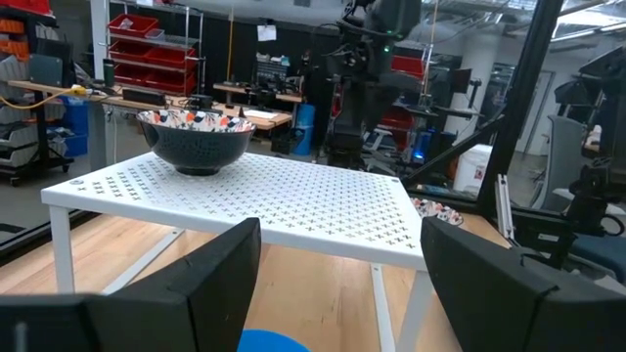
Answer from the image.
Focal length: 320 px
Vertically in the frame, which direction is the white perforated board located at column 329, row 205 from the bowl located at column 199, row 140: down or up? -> Down.
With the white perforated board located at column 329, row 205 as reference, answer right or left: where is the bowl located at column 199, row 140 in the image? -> Left.
